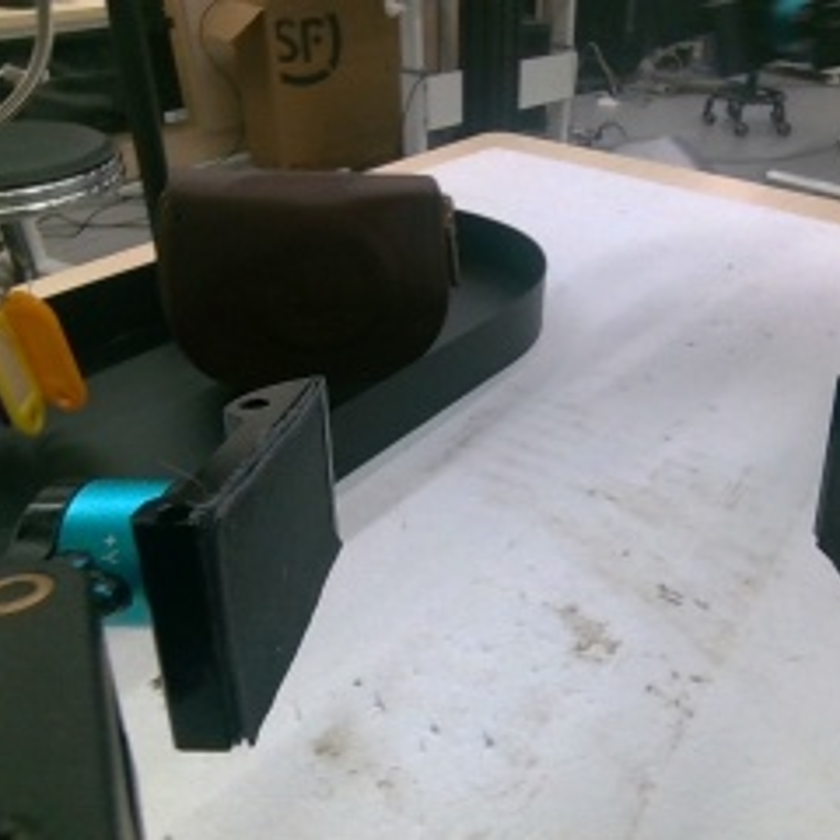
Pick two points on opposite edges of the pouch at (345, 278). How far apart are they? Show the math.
Physical size ≈ 10.9 cm
Opposite edges: (159, 278), (453, 278)
Apparent size = 453 - 159 = 294 px
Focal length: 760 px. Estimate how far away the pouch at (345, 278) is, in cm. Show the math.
Distance = focal length * physical size / apparent size = 760 * 10.9 / 294 = 28.2 cm
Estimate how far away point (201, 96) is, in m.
2.519
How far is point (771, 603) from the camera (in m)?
0.231
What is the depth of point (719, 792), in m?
0.182
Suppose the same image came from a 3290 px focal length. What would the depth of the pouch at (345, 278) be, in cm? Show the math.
Distance = focal length * physical size / apparent size = 3290 * 10.9 / 294 = 122.0 cm
